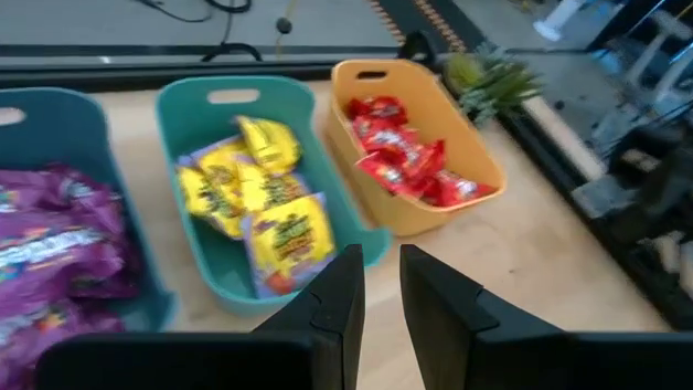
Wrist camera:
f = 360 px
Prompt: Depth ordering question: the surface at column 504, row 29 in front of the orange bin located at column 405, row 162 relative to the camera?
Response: No

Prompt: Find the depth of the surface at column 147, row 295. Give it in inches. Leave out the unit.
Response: 9.9

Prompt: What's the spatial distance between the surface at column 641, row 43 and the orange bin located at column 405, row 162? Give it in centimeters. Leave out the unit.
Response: 319.5

